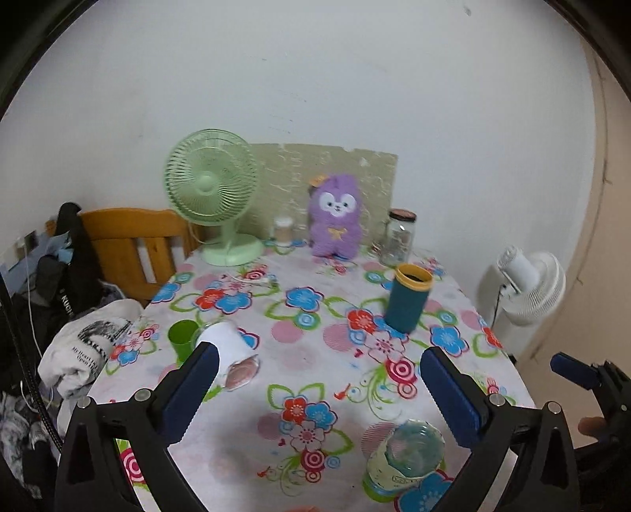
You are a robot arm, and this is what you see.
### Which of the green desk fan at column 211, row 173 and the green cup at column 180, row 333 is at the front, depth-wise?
The green cup.

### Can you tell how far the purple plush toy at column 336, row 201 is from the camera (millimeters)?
Roughly 598 mm.

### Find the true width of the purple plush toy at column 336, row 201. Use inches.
Roughly 4.9 in.

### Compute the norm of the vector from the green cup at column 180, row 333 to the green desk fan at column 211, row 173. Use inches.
Roughly 12.1 in.

